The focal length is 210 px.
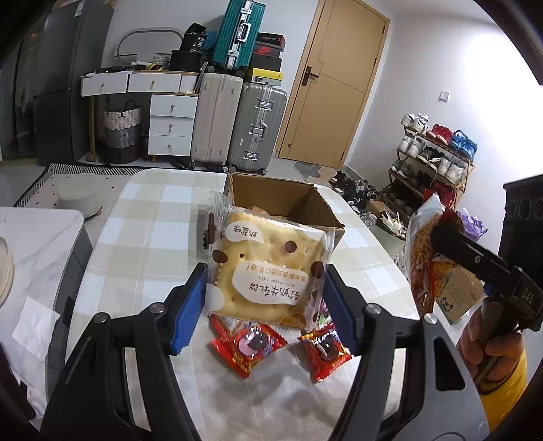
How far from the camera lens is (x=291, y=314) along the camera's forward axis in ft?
0.320

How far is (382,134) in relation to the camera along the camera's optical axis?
2456 millimetres

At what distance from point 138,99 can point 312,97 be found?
205.5cm

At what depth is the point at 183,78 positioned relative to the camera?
4.286ft

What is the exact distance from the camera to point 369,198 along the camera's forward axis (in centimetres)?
223.3

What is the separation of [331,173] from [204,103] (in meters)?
2.105

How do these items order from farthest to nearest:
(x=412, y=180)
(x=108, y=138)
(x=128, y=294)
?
(x=412, y=180) > (x=108, y=138) > (x=128, y=294)

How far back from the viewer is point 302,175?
8.346ft

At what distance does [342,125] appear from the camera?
2739mm

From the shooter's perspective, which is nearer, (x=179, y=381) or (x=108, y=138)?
(x=179, y=381)

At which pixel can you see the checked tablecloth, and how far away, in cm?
[152, 217], 44.8 cm

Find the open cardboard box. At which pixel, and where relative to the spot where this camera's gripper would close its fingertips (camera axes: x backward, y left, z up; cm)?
(305, 200), offset (-40.9, -10.5, 6.8)

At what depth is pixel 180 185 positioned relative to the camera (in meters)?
0.592

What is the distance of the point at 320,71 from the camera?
2.144 m

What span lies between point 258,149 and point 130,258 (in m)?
1.646

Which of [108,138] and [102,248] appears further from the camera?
[108,138]

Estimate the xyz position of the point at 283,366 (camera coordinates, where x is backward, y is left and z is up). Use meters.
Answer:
(-0.249, -0.026, -0.229)

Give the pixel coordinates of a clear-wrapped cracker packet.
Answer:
[268,268]

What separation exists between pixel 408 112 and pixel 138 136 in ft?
10.098

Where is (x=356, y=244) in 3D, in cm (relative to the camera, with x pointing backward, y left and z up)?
(-55.5, -26.1, -9.1)
